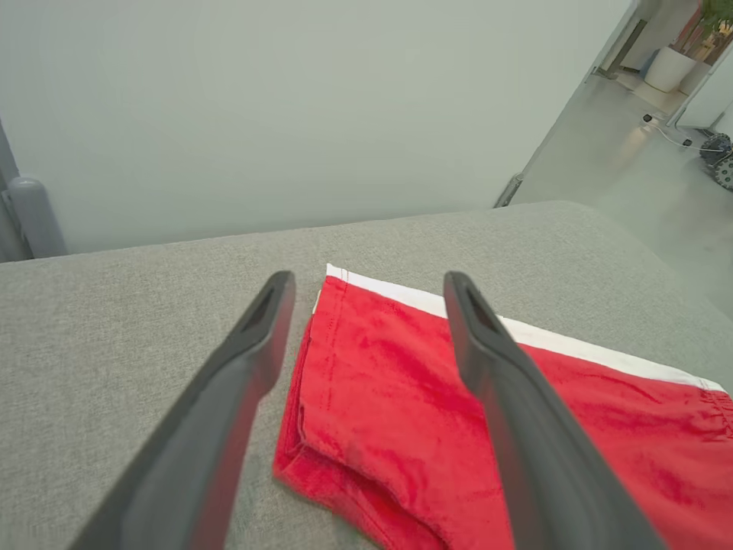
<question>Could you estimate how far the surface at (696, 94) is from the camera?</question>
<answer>261.3 cm</answer>
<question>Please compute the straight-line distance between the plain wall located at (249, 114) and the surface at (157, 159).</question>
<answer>13.7 cm</answer>
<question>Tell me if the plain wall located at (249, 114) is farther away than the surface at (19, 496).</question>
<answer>yep</answer>
